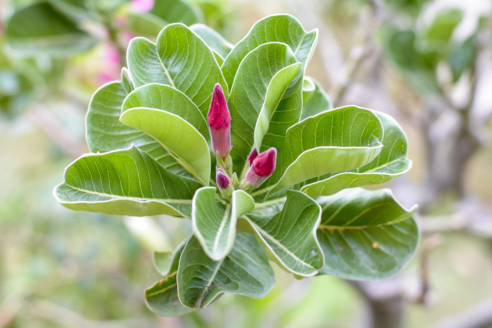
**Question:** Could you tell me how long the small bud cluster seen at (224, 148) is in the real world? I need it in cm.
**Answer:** It's about 5.2 cm long.

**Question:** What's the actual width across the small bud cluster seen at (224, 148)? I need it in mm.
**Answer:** Just about 29 mm.

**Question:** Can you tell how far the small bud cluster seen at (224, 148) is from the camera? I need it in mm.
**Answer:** Roughly 244 mm.

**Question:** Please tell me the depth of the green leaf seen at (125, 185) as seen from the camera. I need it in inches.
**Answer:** 8.9 in.

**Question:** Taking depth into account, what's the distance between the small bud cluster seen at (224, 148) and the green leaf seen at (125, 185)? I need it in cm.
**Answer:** roughly 5.2 cm

